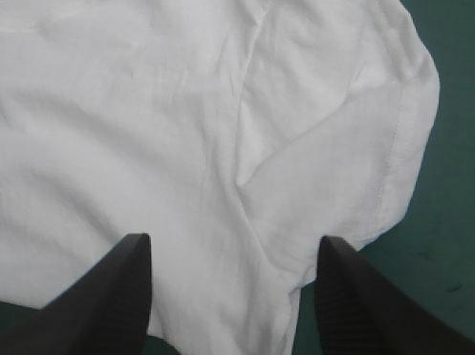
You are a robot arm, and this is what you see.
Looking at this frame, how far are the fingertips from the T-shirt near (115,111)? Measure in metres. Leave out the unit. 0.189
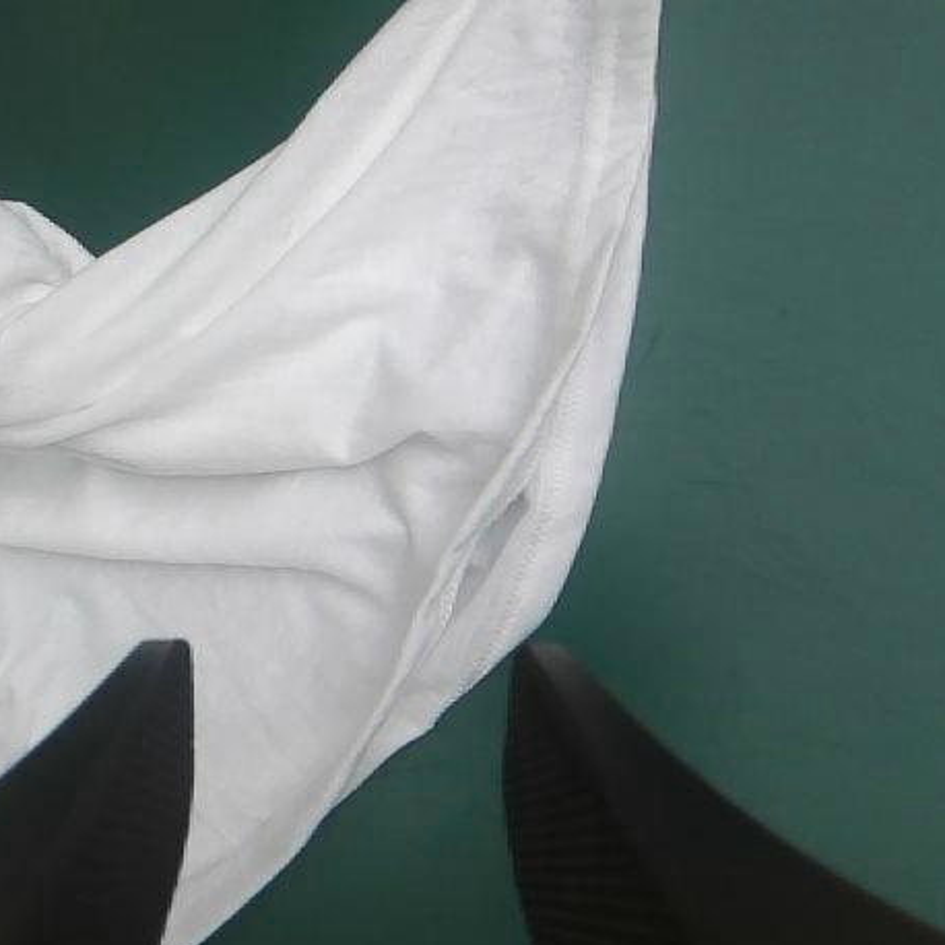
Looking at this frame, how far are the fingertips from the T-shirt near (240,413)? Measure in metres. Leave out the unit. 0.177
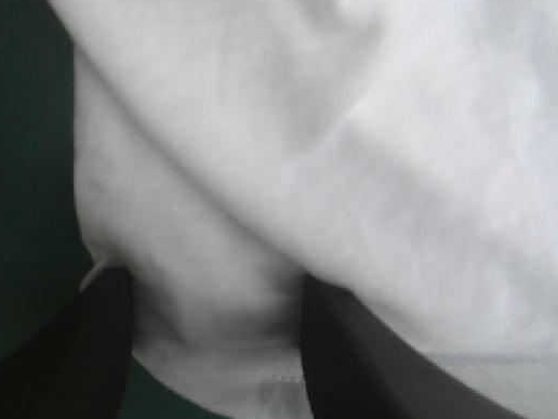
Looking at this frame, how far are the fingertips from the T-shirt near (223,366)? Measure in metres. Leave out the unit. 0.014
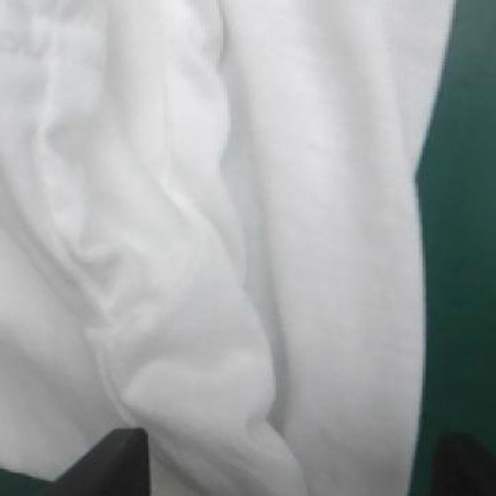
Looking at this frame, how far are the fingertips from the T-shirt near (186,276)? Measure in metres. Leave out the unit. 0.042
